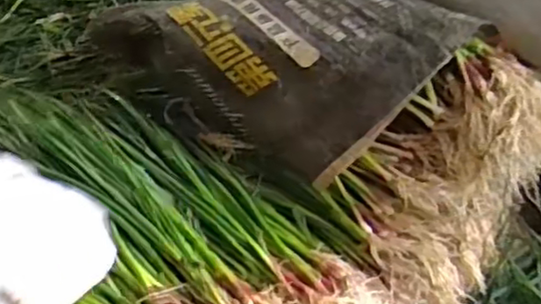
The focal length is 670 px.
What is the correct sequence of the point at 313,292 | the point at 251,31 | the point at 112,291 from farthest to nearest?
the point at 251,31 > the point at 313,292 > the point at 112,291

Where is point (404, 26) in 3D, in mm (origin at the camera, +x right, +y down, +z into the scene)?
(194, -184, 1000)

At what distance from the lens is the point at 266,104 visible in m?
0.992

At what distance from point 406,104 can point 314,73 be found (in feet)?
0.452

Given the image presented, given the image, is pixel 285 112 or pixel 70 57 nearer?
pixel 285 112

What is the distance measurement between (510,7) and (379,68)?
0.276 m

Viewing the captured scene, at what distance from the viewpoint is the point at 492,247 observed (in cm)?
99.2

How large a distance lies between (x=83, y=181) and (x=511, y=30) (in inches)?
27.76

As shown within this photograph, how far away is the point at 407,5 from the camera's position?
1.025 metres

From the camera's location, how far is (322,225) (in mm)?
966

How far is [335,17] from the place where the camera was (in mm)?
1019

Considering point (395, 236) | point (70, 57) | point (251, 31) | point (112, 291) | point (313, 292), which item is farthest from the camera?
point (70, 57)

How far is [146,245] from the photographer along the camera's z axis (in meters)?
0.766

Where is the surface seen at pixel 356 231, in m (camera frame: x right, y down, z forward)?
(0.115, 0.108, 0.938)

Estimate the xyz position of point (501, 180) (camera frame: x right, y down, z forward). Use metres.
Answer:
(0.314, 0.038, 0.956)

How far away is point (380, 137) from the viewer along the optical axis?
0.968m

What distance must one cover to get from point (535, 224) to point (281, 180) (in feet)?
1.259

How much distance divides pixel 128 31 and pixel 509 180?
626mm

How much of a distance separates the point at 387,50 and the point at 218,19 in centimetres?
26.2

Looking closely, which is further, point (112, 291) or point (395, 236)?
point (395, 236)

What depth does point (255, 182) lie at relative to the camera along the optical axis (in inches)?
39.50

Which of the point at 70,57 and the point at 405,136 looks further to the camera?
the point at 70,57

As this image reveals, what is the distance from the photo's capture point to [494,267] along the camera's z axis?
98.4cm
